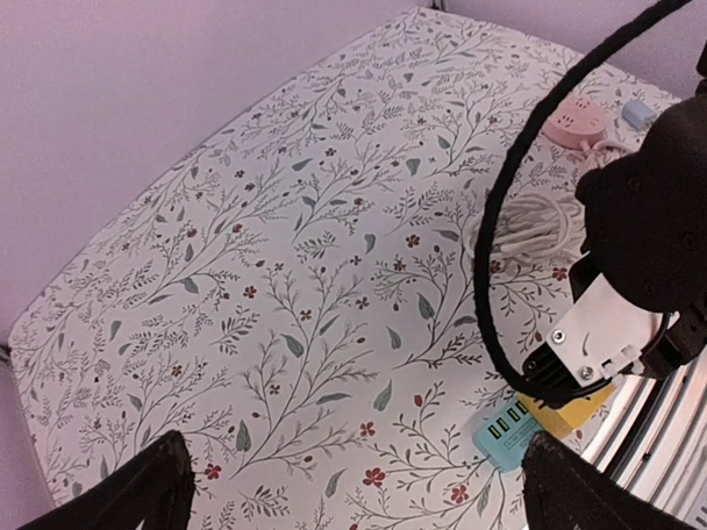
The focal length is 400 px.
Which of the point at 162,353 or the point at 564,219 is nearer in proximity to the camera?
the point at 564,219

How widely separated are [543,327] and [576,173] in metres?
0.224

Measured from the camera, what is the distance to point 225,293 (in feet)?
1.514

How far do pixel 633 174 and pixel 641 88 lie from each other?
25.26 inches

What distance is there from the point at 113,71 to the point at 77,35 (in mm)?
82

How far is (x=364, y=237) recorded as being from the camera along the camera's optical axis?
0.463 meters

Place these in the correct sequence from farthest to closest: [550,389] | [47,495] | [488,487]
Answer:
1. [47,495]
2. [488,487]
3. [550,389]

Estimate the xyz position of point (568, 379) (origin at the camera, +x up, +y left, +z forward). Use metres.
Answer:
(-0.061, -0.112, 0.182)

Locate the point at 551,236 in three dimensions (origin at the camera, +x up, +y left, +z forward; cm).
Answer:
(2.8, -19.8, 36.2)

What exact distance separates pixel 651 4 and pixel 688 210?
70.7 cm

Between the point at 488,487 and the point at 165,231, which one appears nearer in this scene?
the point at 488,487

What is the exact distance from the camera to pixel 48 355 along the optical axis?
0.470 meters

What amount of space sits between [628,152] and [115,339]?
748mm

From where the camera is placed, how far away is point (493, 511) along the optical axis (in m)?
0.282

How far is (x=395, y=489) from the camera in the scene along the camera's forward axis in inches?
12.25

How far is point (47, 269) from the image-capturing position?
53.8 centimetres

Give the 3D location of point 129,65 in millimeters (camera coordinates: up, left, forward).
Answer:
(295, 334, 474)

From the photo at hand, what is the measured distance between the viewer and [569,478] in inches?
2.75

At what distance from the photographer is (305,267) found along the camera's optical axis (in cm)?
45.8

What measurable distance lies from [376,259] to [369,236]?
3.3cm

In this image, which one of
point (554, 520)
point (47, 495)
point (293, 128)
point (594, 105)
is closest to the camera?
point (554, 520)

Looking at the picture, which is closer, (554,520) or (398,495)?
(554,520)

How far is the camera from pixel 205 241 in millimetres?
514
